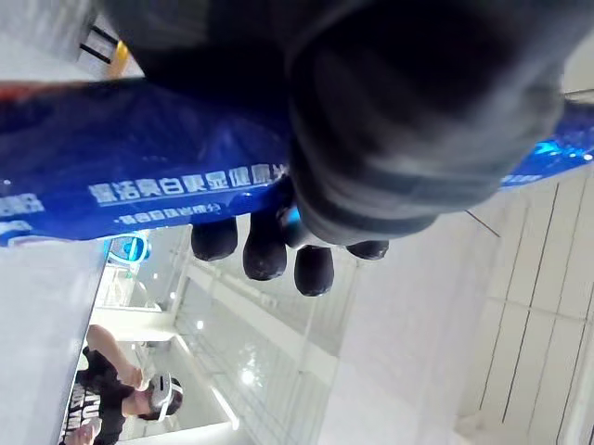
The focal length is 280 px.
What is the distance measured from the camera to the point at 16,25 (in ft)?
0.983

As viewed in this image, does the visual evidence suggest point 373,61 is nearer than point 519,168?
Yes

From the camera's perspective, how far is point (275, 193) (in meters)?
0.093

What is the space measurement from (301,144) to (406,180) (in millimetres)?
25

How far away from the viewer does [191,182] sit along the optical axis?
0.079 meters

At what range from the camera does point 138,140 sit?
6.8 cm

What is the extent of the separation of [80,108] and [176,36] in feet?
0.095

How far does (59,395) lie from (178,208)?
0.469m

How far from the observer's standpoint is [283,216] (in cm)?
11.8

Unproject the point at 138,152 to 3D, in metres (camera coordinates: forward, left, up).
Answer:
(0.070, 0.042, 0.020)

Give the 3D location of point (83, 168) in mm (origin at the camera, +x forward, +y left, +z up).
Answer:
(68, 54, 16)

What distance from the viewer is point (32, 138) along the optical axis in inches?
2.50

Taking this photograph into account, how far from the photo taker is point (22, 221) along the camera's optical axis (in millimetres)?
74

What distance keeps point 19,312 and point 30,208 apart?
1.315ft

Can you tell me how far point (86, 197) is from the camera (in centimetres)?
7.4

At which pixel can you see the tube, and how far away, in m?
(140, 177), 0.074 m

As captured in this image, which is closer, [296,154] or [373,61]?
[373,61]

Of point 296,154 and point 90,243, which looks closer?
point 296,154
